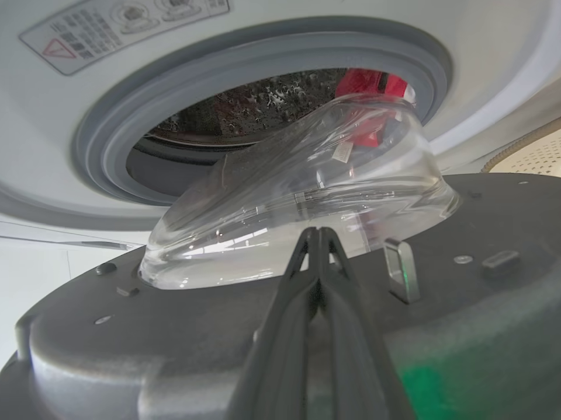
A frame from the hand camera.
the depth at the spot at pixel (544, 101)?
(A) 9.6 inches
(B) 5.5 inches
(A)
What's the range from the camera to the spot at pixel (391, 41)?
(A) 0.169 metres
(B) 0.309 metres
(A)
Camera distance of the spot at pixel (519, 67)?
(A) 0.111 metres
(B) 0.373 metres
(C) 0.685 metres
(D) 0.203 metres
(D)
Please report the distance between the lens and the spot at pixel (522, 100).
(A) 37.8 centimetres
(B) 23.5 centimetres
(B)
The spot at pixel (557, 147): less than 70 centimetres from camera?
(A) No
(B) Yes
(B)
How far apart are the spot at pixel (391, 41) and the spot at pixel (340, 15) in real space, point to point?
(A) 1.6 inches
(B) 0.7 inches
(A)
